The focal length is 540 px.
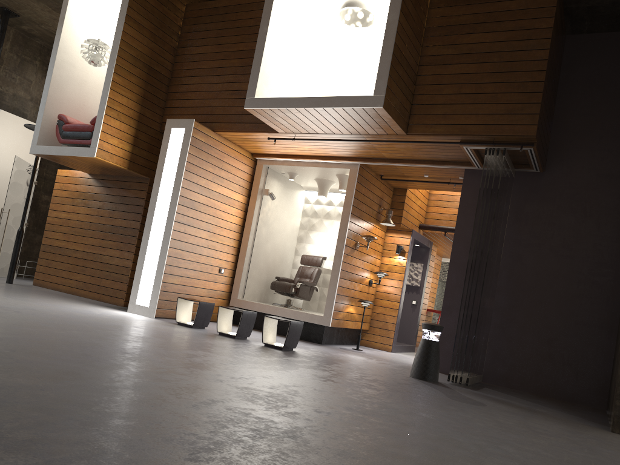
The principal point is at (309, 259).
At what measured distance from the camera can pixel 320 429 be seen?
10.1 feet

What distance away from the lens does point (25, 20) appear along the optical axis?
10587 millimetres

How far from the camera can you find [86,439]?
86.3 inches

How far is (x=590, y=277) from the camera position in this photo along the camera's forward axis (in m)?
7.09

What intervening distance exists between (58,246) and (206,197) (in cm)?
336

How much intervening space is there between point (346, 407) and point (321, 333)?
4.95m

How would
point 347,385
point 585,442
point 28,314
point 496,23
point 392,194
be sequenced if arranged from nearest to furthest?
point 585,442 → point 347,385 → point 28,314 → point 496,23 → point 392,194

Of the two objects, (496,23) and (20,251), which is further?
(20,251)

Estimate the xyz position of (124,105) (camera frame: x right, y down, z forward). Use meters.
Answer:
(-2.94, -2.44, 8.49)

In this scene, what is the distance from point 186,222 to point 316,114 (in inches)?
110

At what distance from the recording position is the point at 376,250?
9969 mm

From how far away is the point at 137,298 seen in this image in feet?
26.9

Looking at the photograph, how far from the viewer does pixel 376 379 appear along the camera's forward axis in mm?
5690

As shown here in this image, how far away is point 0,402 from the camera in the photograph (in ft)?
8.15

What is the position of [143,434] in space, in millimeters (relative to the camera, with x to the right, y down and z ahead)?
(-747, 784, 2400)

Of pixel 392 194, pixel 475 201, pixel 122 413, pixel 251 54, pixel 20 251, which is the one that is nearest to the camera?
pixel 122 413

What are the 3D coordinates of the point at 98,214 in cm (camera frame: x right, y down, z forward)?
(-378, -81, 960)

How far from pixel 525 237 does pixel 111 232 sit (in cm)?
678

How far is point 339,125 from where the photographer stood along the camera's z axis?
719 centimetres

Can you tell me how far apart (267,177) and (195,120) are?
167cm

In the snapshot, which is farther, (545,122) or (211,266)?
(211,266)

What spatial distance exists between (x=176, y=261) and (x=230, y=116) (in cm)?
245

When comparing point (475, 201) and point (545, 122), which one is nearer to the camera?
point (545, 122)
